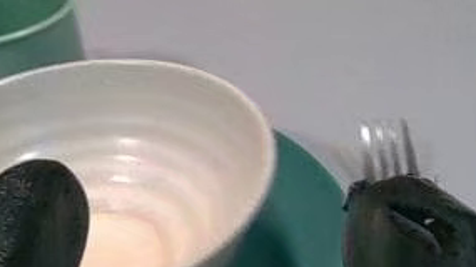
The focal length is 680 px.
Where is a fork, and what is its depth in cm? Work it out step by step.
Location: (389, 156)
Edge pixels: (363, 152), (413, 147)
Span in the image = √((413 - 363)² + (152 - 147)²) = 50 px
Actual span ≈ 2.3 cm
Distance from the camera = focal length · actual span / span in the image = 680 · 2.3 / 50 = 31.3 cm
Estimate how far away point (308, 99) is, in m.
0.382
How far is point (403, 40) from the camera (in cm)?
42.6
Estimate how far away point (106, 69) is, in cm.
30.4
